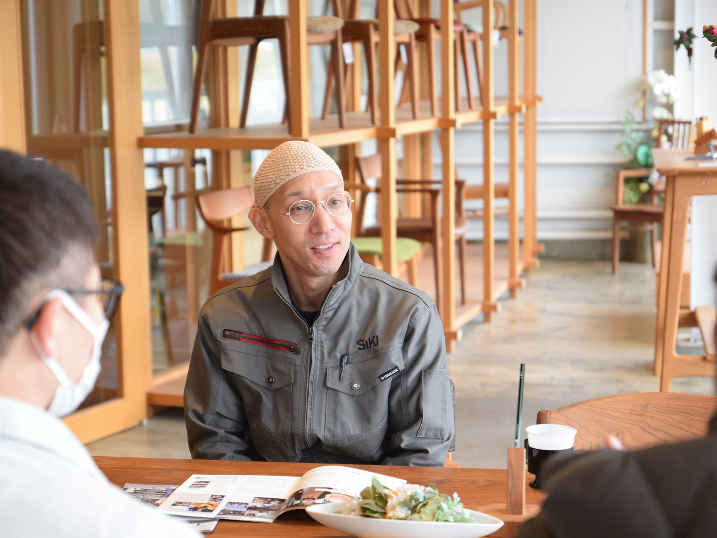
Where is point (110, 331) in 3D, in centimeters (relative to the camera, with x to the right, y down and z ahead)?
(-114, 28, 361)

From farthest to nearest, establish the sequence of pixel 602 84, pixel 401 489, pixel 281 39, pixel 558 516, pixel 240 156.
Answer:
pixel 602 84
pixel 240 156
pixel 281 39
pixel 401 489
pixel 558 516

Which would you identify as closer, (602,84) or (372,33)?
(372,33)

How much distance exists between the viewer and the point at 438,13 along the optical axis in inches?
328

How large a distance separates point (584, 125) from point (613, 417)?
702 cm

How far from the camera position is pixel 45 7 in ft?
10.5

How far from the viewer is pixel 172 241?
409 centimetres

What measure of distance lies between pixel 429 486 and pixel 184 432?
2478mm

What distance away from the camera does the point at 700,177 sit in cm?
359

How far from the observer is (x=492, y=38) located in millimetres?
5738

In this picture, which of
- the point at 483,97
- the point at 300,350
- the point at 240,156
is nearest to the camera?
the point at 300,350

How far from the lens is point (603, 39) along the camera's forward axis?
801cm

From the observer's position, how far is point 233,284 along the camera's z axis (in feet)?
6.27

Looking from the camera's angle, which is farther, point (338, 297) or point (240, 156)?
point (240, 156)

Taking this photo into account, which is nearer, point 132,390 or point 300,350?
point 300,350

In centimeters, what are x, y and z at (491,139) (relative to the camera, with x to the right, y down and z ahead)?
(91, -88, 545)

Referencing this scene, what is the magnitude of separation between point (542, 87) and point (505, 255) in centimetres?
185

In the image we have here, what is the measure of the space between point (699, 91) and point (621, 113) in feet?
9.80

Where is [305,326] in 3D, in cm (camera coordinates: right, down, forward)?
(-12, 12, 174)

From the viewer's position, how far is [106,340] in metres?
3.64

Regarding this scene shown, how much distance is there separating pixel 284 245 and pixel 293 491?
69 centimetres

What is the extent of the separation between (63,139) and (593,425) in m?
2.61

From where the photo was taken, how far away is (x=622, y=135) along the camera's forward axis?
26.4 ft
